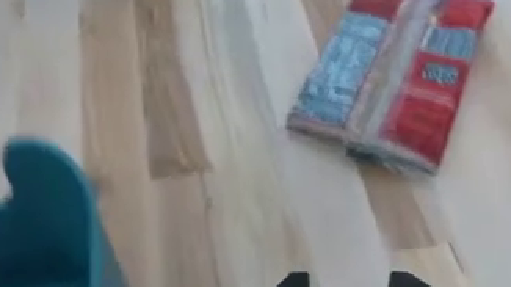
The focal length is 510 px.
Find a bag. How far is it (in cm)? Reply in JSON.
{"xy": [392, 65], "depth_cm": 36.3}
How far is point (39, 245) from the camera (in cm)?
24.2
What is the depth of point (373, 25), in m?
0.383
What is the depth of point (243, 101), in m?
0.359
